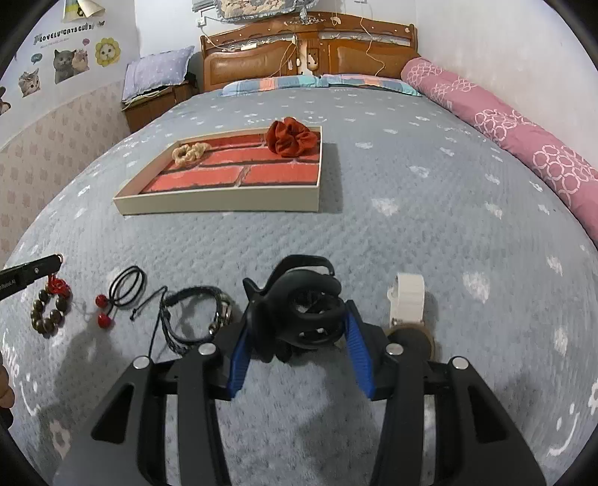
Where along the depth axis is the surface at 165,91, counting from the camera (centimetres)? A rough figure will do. About 125 cm.
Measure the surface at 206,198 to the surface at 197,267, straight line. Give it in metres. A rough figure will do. About 0.10 m.
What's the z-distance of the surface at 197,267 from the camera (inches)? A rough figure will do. About 9 in.
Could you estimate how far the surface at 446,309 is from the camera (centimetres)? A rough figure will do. About 17 cm.
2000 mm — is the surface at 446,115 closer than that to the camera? Yes.
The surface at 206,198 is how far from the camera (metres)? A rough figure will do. About 0.27 m.
